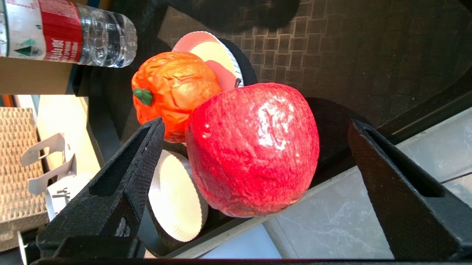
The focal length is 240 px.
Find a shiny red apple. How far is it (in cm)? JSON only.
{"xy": [253, 141], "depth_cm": 11.3}
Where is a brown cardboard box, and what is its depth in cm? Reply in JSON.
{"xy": [31, 77], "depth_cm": 37.2}
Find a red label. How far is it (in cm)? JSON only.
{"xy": [59, 12], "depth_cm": 23.4}
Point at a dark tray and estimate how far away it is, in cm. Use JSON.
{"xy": [372, 55], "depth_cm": 13.3}
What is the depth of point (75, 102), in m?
0.507
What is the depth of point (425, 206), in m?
0.069
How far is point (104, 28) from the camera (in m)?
0.264
